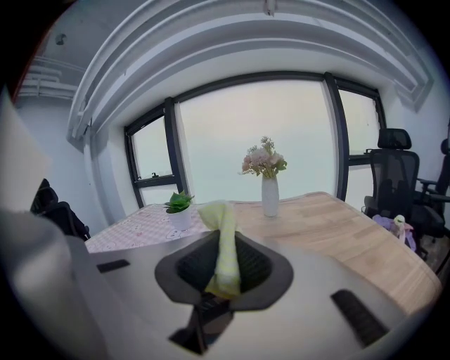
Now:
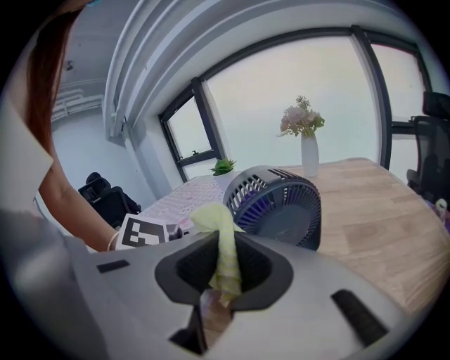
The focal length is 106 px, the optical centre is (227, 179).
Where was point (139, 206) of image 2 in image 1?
[87, 228]
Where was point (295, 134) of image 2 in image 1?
[256, 174]
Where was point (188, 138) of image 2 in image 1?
[149, 159]
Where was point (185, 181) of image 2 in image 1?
[141, 206]
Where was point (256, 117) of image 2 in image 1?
[221, 149]
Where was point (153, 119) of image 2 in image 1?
[118, 130]
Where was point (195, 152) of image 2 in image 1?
[154, 175]
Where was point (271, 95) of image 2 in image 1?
[238, 129]
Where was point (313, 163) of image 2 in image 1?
[273, 204]
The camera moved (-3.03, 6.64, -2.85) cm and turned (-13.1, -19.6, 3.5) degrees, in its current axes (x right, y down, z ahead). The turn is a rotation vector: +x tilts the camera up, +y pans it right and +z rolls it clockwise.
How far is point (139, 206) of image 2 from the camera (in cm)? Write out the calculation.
Same point in image 1: (87, 228)
Lens distortion: too large to triangulate
Depth by eye ≈ 113.9 cm
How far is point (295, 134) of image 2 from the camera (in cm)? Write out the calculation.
Same point in image 1: (256, 174)
Lens distortion: too large to triangulate
Depth by eye ≈ 40.5 cm
